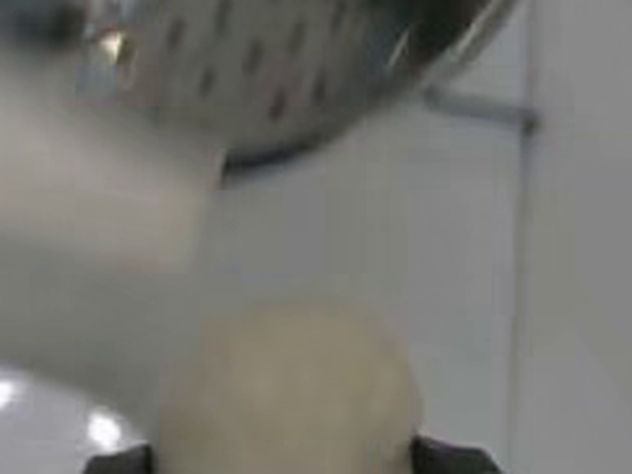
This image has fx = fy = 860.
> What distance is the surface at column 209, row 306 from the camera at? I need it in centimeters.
51.3
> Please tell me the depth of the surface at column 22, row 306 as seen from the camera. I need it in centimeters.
46.1
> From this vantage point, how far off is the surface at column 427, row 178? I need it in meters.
0.599
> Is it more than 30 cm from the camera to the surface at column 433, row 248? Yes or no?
Yes.
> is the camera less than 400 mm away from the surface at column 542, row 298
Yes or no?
No.
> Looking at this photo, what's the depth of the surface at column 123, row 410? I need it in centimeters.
48.1
